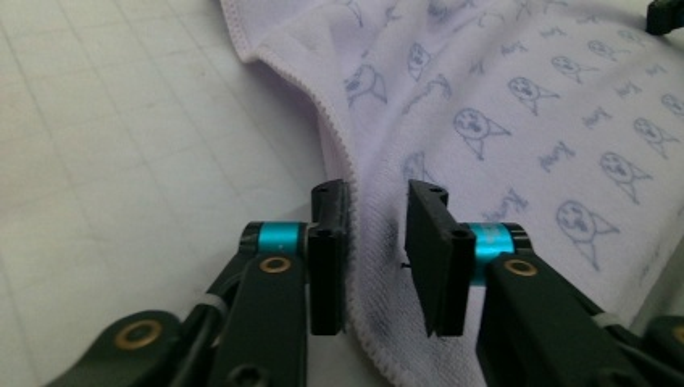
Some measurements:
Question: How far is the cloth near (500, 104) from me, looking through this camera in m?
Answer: 0.171 metres

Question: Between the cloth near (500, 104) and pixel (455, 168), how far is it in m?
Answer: 0.061 metres

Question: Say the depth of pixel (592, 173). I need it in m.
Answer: 0.163 metres

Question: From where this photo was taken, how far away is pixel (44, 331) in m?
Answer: 0.081 metres

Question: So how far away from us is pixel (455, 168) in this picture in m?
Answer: 0.135 metres

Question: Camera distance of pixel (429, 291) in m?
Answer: 0.080 metres

